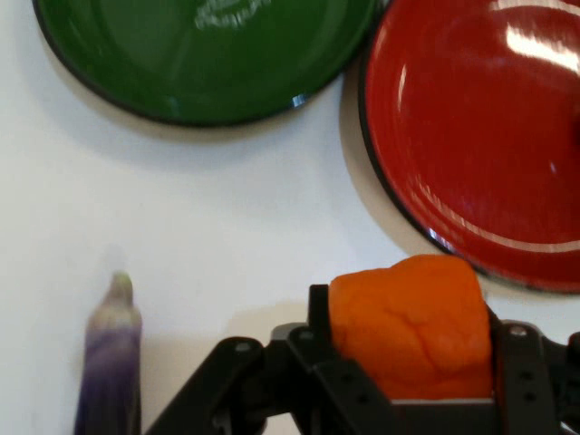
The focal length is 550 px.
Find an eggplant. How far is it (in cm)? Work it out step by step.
Position in the image: (111, 362)
Edges: (84, 353), (139, 353)
Span in the image = 139 − 84 = 55 px
Real span ≈ 2.9 cm
Distance = focal length × real span / span in the image = 550 × 2.9 / 55 = 29.0 cm
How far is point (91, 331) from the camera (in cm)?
30.7
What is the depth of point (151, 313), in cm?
33.8
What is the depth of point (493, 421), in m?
0.105
